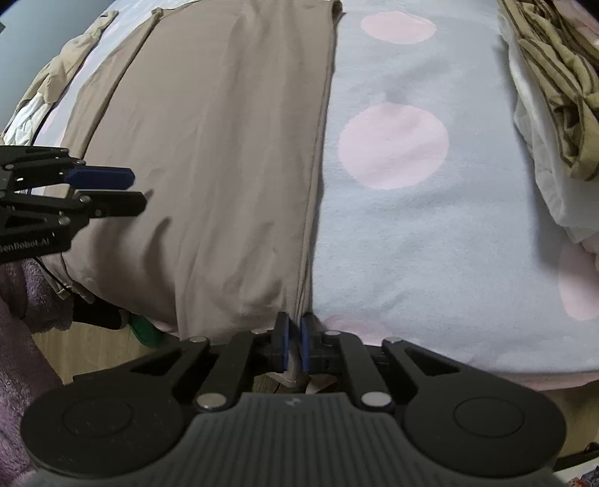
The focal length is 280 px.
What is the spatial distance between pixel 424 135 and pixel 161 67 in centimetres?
31.6

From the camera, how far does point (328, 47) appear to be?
0.633 ft

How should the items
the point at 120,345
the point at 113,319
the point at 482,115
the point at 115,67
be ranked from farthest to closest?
the point at 120,345 > the point at 113,319 > the point at 115,67 > the point at 482,115

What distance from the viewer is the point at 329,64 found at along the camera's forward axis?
19.1 centimetres

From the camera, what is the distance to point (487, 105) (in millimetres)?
153

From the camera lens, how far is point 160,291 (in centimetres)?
20.0

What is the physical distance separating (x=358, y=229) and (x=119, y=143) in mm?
267

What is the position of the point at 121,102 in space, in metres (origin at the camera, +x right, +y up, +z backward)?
(-0.226, 0.194, -0.272)

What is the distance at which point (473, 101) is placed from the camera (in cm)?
15.6

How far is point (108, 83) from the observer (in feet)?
0.959

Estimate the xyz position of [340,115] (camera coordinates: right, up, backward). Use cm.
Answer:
(3.2, 9.6, -18.0)

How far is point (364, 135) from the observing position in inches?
6.77

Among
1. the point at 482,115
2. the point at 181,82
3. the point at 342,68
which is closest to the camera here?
the point at 482,115

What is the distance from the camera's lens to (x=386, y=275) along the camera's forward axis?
154mm

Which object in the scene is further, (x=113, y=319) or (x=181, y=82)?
(x=113, y=319)

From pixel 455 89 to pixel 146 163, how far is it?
27.1 cm

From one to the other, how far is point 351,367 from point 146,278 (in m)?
0.188

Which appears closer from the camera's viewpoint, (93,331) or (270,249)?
(270,249)

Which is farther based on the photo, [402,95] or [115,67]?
[115,67]

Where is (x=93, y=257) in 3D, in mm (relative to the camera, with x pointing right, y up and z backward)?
(-199, -6, -224)

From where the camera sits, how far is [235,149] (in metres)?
0.193

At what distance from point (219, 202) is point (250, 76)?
0.401 ft

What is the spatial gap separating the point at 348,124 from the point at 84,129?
35.8 centimetres
